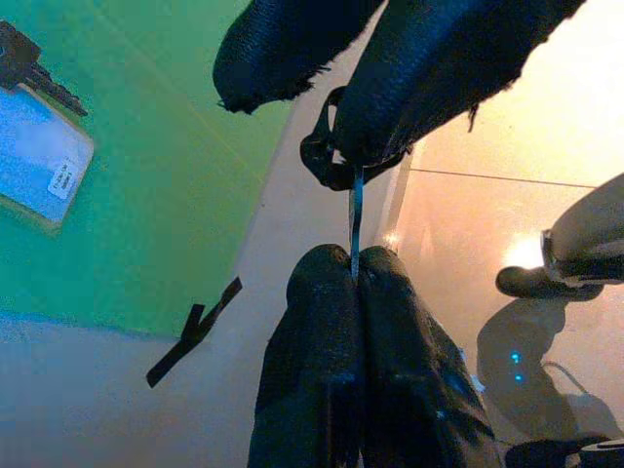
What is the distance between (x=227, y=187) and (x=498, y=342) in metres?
0.624

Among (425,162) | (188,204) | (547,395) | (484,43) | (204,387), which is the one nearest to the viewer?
(484,43)

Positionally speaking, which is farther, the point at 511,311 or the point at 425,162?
the point at 425,162

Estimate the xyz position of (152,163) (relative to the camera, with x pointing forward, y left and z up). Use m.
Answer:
(0.283, 0.115, 0.052)

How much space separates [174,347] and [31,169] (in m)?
0.189

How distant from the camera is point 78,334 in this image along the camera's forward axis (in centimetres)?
25.5

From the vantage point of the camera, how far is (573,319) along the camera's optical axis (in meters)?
0.711

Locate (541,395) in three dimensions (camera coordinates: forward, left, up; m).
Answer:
(0.701, -0.404, -0.280)

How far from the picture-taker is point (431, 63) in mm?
68

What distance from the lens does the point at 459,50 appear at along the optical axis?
6.7cm

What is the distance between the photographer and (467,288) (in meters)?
0.801

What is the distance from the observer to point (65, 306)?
24.3cm

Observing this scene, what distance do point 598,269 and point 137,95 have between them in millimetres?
502

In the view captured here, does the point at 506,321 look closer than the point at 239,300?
No

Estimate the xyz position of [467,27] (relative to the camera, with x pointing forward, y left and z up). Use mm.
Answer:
(65, -25, 34)

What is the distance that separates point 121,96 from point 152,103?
2.5 centimetres

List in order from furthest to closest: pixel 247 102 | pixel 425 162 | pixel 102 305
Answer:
1. pixel 425 162
2. pixel 102 305
3. pixel 247 102

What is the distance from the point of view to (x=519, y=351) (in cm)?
73.2

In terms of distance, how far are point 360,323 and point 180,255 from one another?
0.925 feet

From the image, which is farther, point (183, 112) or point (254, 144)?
point (254, 144)

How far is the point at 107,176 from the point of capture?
252 millimetres

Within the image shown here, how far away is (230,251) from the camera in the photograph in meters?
0.390

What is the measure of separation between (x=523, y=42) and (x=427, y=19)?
19 millimetres
